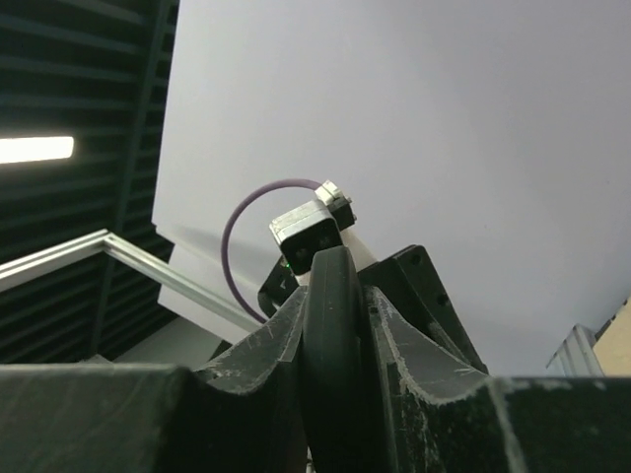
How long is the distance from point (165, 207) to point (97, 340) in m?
2.666

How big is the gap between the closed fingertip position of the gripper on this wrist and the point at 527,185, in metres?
0.619

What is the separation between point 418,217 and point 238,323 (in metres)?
0.426

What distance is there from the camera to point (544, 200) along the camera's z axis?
0.656m

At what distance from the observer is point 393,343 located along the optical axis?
9.6cm

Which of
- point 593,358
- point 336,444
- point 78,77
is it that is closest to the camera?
point 336,444

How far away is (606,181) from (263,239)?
2.148ft

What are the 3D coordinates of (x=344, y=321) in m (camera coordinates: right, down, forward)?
(0.007, 0.021, 0.107)

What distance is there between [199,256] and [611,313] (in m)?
0.865

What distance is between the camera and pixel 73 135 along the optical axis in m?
2.432

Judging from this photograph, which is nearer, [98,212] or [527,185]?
[527,185]

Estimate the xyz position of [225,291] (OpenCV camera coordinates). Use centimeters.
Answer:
(-21.8, 13.4, 105.9)

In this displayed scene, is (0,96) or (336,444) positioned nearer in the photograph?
(336,444)

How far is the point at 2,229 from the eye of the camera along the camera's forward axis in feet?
7.775

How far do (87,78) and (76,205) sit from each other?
2.550 ft

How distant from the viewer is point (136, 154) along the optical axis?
2.811 m

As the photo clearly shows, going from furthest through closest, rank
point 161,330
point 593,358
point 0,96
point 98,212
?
point 161,330 > point 98,212 > point 0,96 > point 593,358

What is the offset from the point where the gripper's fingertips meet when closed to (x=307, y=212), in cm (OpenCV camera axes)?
(-1.3, -4.5, 14.7)

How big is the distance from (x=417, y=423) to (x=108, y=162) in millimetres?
3036

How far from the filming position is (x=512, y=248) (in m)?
0.701

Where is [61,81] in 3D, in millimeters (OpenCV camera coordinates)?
(-1283, -786, 2246)

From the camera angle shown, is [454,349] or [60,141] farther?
[60,141]

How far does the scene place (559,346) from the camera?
721 millimetres

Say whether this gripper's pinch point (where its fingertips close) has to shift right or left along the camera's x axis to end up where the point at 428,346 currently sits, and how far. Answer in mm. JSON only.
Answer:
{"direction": "right", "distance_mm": 18}

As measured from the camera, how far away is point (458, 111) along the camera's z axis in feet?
2.190

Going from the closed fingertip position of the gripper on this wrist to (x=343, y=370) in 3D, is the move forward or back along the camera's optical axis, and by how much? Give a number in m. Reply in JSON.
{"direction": "back", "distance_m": 0.050}

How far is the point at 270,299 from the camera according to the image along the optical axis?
0.372 meters
